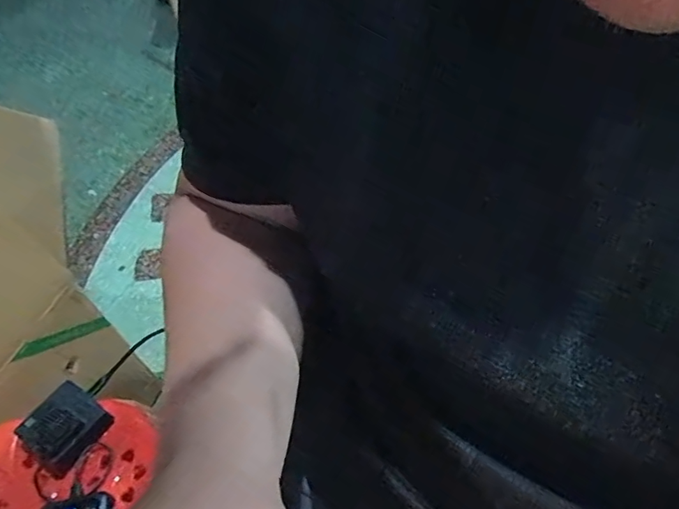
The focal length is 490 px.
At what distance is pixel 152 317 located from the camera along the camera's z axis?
4.111ft

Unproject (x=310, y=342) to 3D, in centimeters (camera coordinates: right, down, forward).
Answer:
(-1.8, 5.7, 31.7)

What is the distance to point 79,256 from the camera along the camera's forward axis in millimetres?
1304

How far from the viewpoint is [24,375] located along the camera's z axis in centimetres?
70.3

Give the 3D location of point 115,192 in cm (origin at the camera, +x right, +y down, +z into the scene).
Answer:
(-65.3, -18.1, 145.9)

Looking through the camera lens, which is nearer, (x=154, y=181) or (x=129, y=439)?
(x=129, y=439)

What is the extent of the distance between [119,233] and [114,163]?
28.7cm

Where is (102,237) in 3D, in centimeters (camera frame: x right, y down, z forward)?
(-64.6, -4.6, 136.3)

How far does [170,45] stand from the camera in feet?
6.851

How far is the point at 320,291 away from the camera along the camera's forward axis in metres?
0.322

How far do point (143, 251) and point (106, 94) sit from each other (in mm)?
625

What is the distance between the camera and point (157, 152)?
1.556 meters

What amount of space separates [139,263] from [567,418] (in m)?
1.255

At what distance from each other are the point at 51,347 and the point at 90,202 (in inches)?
31.22

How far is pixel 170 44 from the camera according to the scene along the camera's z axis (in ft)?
6.882

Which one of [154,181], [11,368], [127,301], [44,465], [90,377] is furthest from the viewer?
[154,181]

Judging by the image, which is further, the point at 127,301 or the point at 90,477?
the point at 127,301

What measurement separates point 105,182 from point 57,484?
1.107 m

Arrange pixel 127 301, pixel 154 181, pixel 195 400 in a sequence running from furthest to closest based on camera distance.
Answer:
pixel 154 181, pixel 127 301, pixel 195 400

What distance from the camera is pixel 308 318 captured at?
1.043 ft

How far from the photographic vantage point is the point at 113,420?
589 mm

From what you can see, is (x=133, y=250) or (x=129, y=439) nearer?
(x=129, y=439)

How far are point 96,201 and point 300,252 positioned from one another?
4.325 feet
